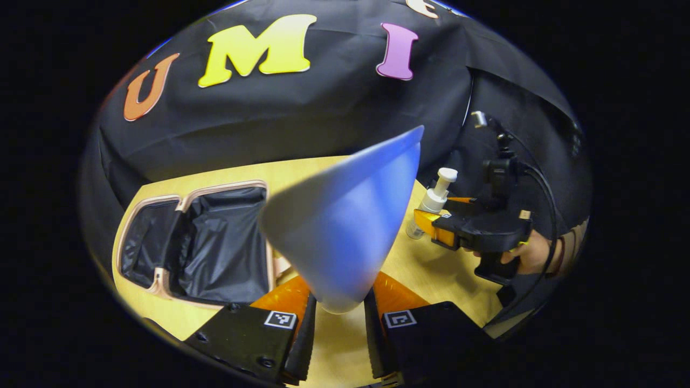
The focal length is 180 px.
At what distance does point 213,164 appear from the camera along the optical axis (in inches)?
17.75

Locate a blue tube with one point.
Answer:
[345, 221]

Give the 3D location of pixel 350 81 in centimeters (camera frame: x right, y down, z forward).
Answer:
(1.8, -39.0, 40.3)

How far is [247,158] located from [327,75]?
0.390 meters

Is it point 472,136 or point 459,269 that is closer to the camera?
point 459,269

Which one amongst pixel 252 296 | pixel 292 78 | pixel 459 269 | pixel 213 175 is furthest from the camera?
pixel 213 175

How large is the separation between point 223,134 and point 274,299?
0.540m

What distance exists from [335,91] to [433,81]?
1.285ft

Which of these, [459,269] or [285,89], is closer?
[459,269]

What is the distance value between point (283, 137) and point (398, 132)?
0.409m

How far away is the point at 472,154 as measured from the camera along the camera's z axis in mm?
599

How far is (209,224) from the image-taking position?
30.0cm

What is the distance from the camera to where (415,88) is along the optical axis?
45.9 cm

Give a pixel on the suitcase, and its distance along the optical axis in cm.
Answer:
(207, 240), 27.0 cm

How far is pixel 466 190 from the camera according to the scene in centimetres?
73.1

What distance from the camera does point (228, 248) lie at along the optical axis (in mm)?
271

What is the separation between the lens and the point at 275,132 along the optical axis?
1.505 ft

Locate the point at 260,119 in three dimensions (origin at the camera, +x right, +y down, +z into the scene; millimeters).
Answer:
(-246, -255, 411)

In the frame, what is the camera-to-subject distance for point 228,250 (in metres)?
0.268
